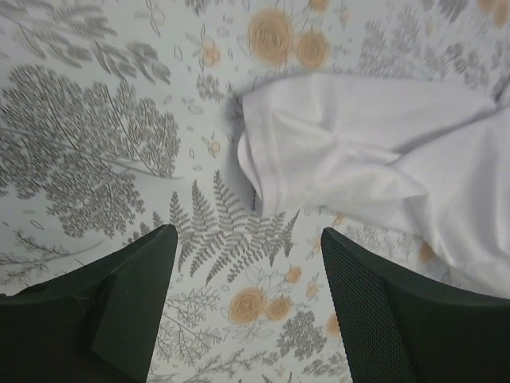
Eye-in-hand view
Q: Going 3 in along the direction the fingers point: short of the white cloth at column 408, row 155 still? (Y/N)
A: Y.
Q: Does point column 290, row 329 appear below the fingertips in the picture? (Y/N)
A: Y.
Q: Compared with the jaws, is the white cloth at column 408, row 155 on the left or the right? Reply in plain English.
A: To line up with the white cloth at column 408, row 155, the gripper must shift right.
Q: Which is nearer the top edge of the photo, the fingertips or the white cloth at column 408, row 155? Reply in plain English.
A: The white cloth at column 408, row 155 is closer to the top edge than the fingertips.
